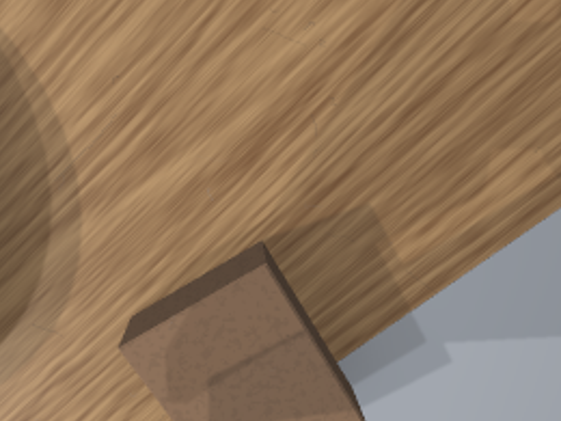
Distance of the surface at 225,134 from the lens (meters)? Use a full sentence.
Looking through the camera, the surface at 225,134 is about 0.164 m away.
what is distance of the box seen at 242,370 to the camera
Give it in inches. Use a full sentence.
The distance between the lens and the box seen at 242,370 is 6.0 in.
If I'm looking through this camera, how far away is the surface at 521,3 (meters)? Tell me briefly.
The surface at 521,3 sits 0.164 m from the camera.
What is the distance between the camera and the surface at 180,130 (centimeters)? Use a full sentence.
Seen from the camera, the surface at 180,130 lies at a depth of 16.2 cm.
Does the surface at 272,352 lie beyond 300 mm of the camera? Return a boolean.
False
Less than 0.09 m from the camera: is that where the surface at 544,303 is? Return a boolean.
False
